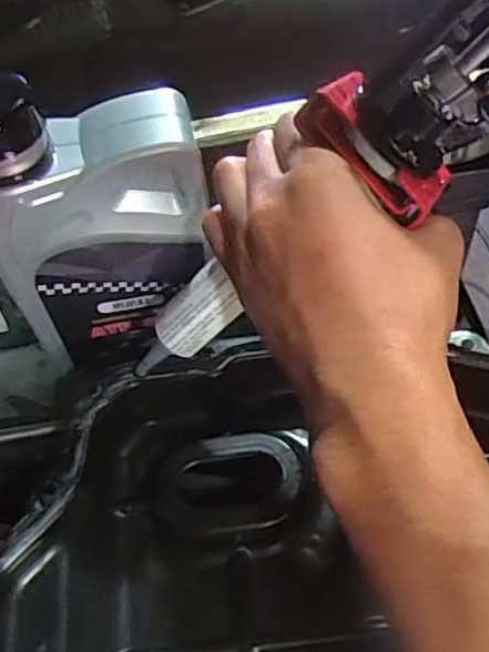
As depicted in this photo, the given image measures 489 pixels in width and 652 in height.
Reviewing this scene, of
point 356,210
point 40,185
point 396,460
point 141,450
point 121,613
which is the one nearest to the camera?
point 396,460

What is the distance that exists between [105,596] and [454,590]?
0.768 ft

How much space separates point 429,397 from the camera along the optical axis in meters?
0.236

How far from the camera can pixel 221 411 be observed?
17.16 inches

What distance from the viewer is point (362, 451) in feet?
0.782

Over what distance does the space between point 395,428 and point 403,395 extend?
0.012m

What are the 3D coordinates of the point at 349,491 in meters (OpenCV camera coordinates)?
(0.037, 0.058, 0.240)

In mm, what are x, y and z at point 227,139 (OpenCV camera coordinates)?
(-10, -108, 400)

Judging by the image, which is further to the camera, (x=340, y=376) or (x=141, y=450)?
(x=141, y=450)

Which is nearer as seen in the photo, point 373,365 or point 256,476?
point 373,365

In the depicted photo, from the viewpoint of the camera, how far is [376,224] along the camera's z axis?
0.834 feet

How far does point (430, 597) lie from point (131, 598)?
218 millimetres

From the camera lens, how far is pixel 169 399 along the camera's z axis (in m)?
0.441

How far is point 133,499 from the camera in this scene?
41.6 centimetres

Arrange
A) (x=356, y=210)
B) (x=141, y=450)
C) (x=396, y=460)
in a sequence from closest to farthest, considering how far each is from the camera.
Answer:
(x=396, y=460)
(x=356, y=210)
(x=141, y=450)

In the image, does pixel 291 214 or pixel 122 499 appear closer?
pixel 291 214

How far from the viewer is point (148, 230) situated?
352 millimetres

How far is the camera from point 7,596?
0.361m

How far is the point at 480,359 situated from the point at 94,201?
0.758 ft

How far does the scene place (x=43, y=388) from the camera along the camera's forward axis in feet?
1.617

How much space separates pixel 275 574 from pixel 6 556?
143mm

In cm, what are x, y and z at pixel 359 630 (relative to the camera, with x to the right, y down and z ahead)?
(6.0, 15.8, 35.8)

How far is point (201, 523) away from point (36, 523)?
8.8 centimetres
